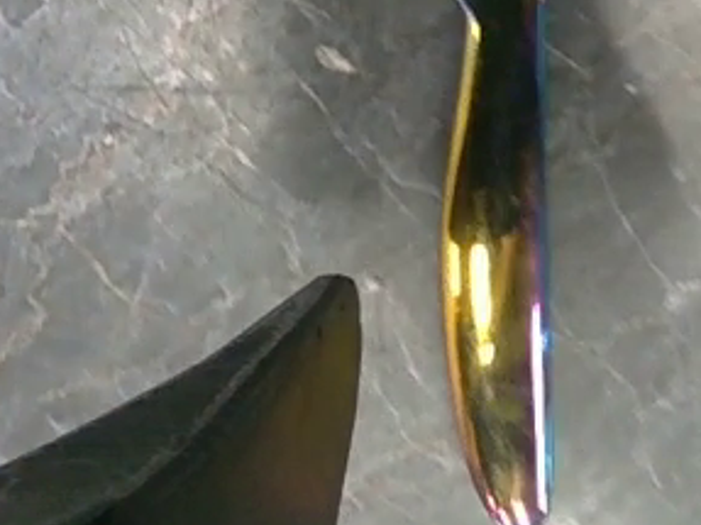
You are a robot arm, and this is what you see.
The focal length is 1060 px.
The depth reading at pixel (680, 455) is 19cm.
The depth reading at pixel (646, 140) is 16cm.
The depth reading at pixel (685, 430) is 19cm.
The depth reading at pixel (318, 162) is 17cm.
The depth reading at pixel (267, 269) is 18cm.
